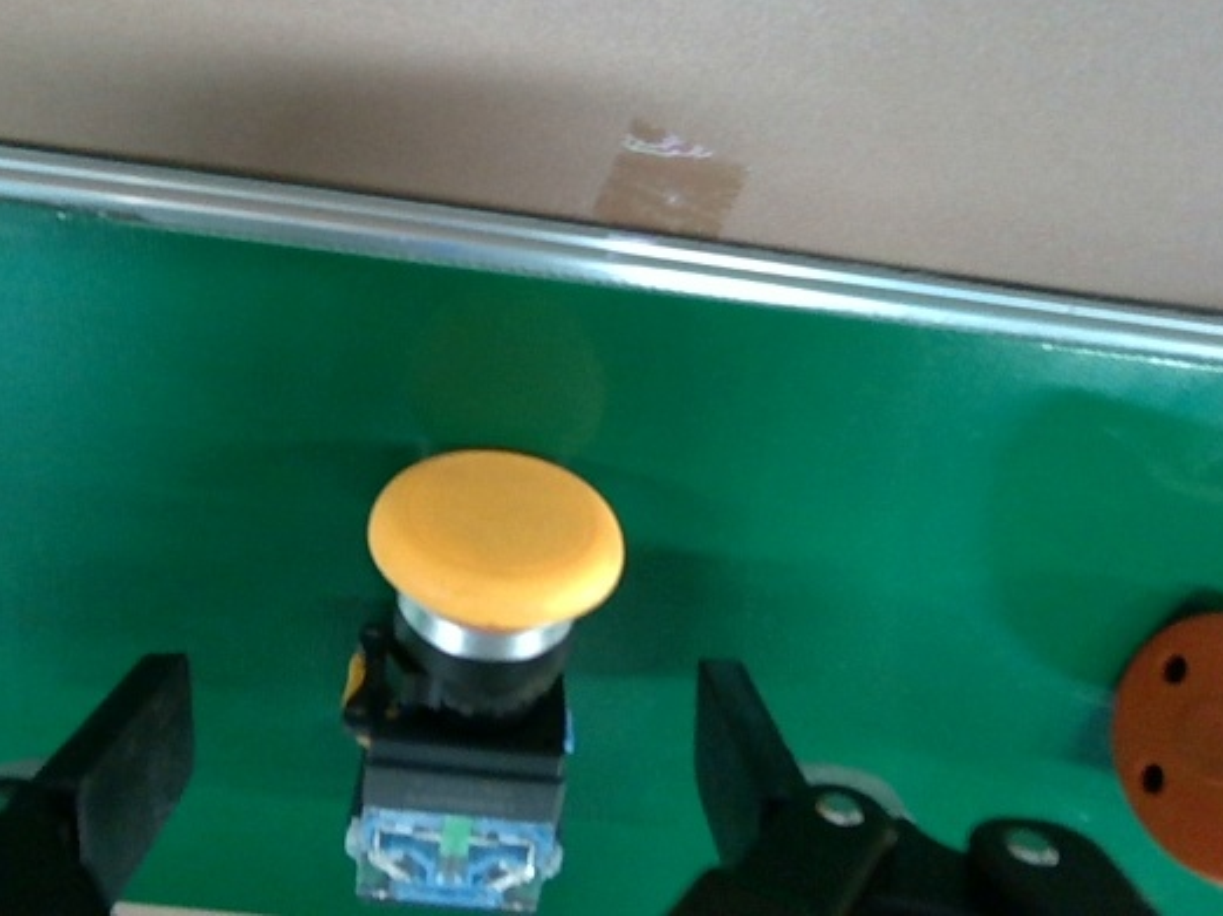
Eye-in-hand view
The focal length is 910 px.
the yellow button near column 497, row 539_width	3.9 cm
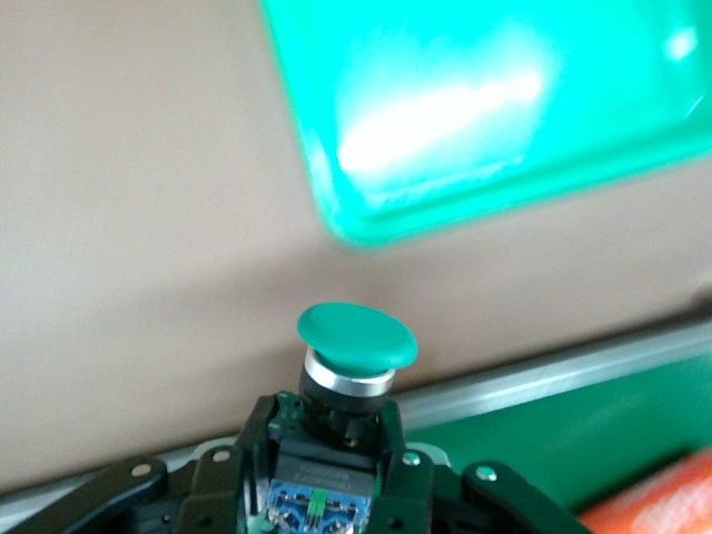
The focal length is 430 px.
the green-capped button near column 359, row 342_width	3.7 cm
